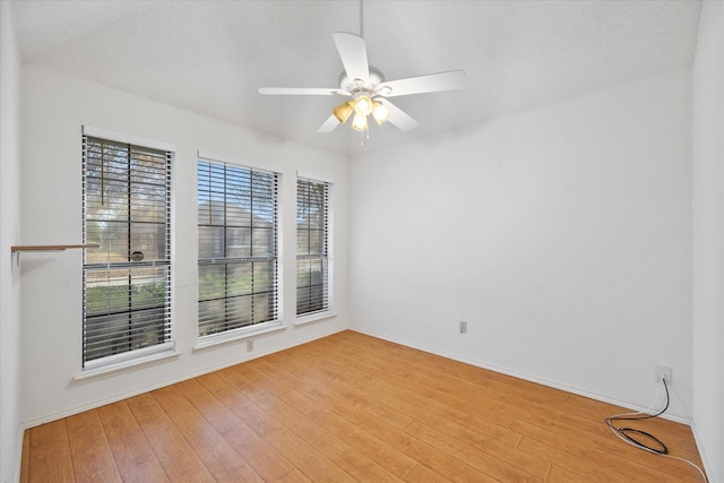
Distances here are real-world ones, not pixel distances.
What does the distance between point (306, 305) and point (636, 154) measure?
147 inches

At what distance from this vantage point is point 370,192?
14.0 feet

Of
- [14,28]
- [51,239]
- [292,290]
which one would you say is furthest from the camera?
[292,290]

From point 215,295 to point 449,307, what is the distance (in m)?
2.60

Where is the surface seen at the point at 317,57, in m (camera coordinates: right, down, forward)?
(-0.35, -1.45, 2.35)

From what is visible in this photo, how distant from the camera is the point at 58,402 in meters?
2.20

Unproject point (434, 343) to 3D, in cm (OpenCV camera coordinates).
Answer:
(87, 122, 357)

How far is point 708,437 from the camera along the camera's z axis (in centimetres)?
173

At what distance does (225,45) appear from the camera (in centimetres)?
220

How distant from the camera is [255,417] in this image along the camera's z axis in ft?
7.34

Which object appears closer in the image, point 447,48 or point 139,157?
point 447,48

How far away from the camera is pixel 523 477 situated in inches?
66.2

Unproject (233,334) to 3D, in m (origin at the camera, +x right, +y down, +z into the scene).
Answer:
(-1.40, 1.01, 3.24)

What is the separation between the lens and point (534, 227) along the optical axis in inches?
113

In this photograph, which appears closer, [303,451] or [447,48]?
[303,451]

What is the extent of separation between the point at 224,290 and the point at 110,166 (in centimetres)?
151

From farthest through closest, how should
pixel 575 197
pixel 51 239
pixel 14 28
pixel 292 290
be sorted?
pixel 292 290
pixel 575 197
pixel 51 239
pixel 14 28

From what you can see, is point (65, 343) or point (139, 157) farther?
point (139, 157)

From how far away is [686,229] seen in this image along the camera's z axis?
7.18 feet

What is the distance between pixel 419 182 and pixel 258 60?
2.17 m

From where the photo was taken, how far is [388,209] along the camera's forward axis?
4043 mm

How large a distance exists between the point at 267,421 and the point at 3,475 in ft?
4.21

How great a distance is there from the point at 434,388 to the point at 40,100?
12.6 ft
